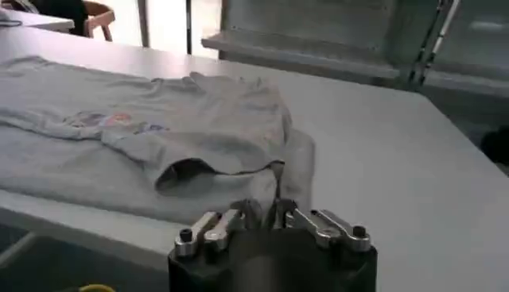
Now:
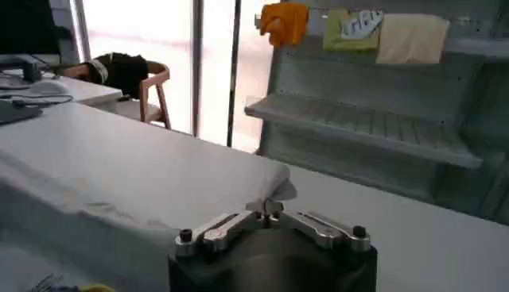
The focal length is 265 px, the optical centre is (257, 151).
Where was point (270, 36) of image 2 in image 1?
out of view
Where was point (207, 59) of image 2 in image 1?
out of view
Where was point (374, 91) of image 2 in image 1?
[317, 23]
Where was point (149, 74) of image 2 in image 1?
[90, 16]
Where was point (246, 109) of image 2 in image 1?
[202, 40]
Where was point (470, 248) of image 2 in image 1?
[378, 99]
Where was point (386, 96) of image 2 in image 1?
[327, 27]
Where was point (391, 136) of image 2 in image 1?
[332, 57]
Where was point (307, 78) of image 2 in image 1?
[256, 12]
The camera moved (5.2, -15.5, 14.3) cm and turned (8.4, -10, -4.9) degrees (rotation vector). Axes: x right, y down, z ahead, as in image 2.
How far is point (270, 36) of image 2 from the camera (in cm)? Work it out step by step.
Same point in image 1: out of view, so can't triangulate
Estimated depth ≈ 104.1 cm
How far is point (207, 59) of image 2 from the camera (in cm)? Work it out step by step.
Same point in image 1: out of view, so can't triangulate
Estimated depth ≈ 187.5 cm
